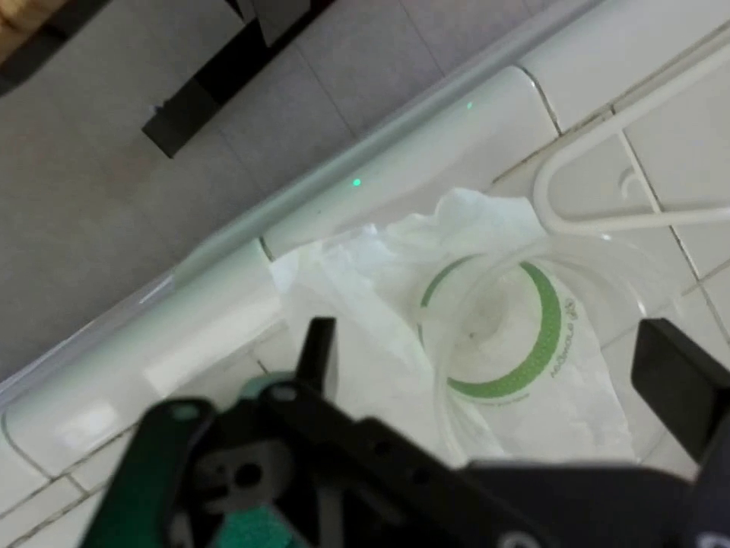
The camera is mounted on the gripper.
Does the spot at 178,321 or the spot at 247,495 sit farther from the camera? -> the spot at 178,321
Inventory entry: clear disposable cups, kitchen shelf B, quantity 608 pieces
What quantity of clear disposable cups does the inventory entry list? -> 608 pieces
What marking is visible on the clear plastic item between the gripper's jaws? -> a green ring with small lettering
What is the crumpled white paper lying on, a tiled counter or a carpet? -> counter
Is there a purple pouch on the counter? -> no, none is visible
